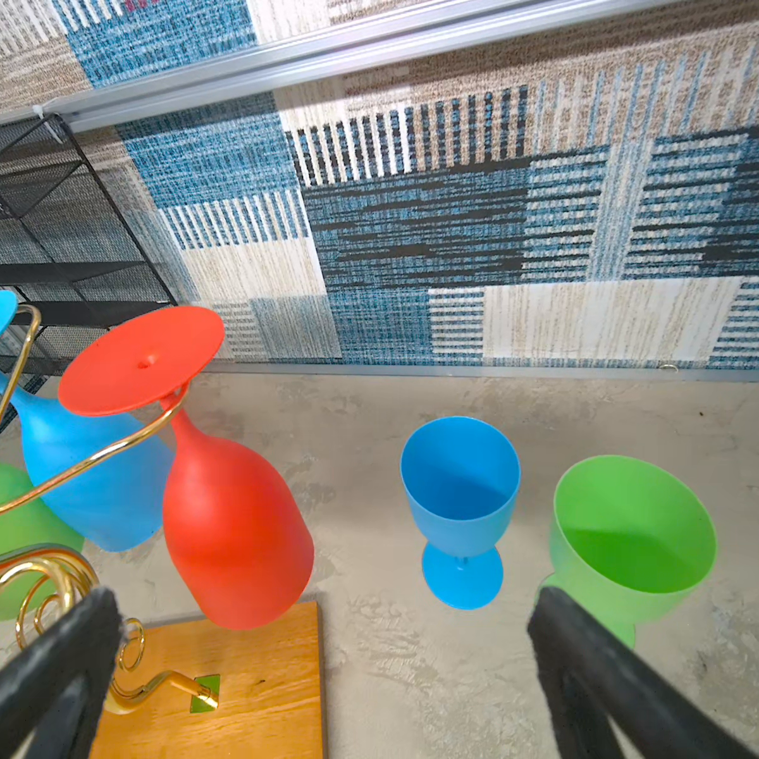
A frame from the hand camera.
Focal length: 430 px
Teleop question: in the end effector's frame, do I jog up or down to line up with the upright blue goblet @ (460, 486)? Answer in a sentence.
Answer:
The gripper should go down.
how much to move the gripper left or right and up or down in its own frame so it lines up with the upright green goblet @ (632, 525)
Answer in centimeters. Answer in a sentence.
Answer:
Move 22.1 cm right and 14.0 cm down.
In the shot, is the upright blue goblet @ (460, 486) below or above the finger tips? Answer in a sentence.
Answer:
The upright blue goblet @ (460, 486) appears above the finger tips in the shot.
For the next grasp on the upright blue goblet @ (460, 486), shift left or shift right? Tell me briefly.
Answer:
Hmm, right.
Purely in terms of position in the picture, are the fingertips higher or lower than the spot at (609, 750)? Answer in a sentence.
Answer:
The fingertips are higher in the picture.
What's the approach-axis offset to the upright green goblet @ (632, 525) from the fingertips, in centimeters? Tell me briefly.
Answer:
Around 16.3 cm forward.
